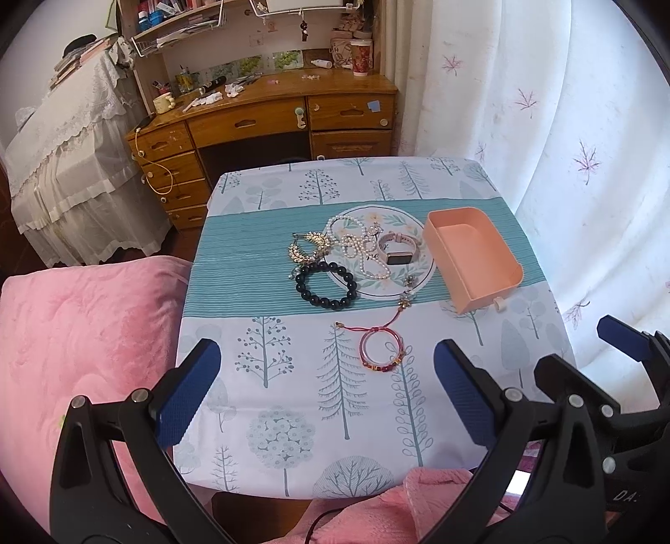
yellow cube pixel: can't see any yellow cube
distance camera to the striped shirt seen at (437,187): not in frame
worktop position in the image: (292,418)
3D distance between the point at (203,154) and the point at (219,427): 1.11 meters
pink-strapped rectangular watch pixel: (398,250)
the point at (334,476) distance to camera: 0.24 meters
